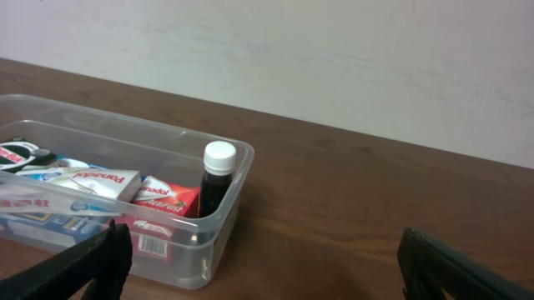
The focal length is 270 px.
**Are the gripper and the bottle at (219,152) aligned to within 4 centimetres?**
No

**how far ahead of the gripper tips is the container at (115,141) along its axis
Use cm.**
24.2

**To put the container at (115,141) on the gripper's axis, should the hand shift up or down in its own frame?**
down

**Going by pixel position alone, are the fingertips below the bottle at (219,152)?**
Yes

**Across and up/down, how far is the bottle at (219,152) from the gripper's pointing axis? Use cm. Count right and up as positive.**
[-4.2, -3.6]

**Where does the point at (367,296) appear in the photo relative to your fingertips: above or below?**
Below

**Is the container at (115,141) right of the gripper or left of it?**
left

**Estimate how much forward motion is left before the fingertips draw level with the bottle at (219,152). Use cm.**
15.4

